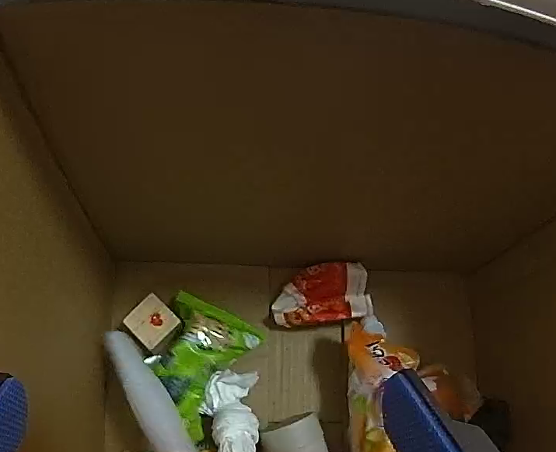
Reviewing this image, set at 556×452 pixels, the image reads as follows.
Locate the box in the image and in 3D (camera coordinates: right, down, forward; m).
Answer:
(281, 152), at (0.003, -0.042, 0.268)

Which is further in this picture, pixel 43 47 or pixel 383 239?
pixel 383 239

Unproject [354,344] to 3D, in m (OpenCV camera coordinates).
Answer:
(0.067, 0.098, 0.391)

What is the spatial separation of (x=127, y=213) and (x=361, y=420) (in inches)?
9.67

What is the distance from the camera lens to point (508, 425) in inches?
13.82

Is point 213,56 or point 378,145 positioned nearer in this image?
point 213,56

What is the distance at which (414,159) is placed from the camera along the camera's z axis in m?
0.274

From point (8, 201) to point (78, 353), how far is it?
154 millimetres

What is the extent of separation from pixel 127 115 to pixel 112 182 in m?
0.076

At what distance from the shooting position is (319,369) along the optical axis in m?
0.404

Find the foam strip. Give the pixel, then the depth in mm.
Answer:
(145,408), 333 mm

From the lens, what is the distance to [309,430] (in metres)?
0.351

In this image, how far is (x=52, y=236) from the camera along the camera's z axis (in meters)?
0.263

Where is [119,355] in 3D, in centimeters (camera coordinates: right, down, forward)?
(-12.5, 10.3, 35.3)

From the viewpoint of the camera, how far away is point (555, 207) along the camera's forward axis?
1.062ft

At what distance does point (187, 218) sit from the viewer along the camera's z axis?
0.349 m

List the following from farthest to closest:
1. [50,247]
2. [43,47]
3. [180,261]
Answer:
[180,261] > [50,247] > [43,47]

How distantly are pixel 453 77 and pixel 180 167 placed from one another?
16.4 centimetres

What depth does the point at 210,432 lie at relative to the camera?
35.2cm
